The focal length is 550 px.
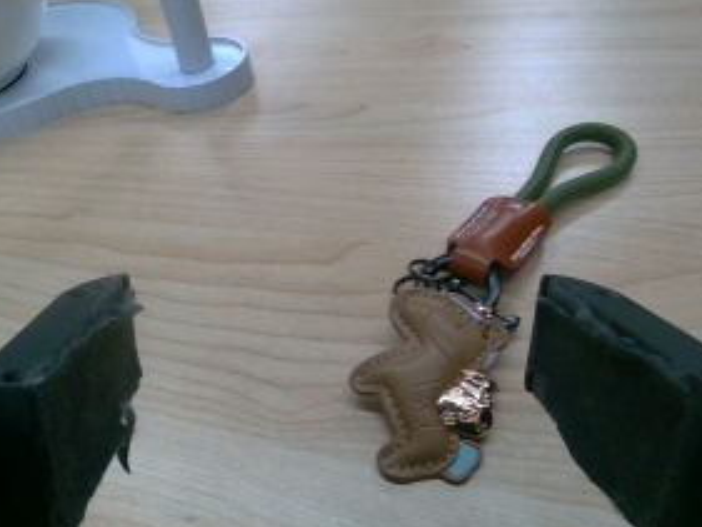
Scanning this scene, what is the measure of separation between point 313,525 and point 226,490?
26 mm

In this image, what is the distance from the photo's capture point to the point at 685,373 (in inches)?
2.65

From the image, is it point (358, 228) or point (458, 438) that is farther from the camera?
point (358, 228)

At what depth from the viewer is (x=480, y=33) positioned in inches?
12.51

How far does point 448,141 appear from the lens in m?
0.25

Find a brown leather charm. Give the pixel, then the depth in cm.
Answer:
(430,383), 15.4 cm

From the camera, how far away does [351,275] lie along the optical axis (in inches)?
7.79

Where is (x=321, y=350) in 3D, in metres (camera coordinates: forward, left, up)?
(0.176, 0.010, -0.028)

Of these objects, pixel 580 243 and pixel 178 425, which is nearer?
pixel 178 425

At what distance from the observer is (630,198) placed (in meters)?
0.21

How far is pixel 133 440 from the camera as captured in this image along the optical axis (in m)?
0.16

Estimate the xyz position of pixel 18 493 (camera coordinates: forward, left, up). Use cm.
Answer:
(6.1, 4.1, -2.8)

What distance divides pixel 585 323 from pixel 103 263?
0.19 meters

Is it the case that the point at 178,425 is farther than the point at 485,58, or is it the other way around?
the point at 485,58

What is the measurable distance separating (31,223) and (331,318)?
0.15 meters

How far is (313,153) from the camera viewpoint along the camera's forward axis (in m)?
0.25

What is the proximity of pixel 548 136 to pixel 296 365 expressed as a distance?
15.3 cm

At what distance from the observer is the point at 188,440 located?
15.6 cm
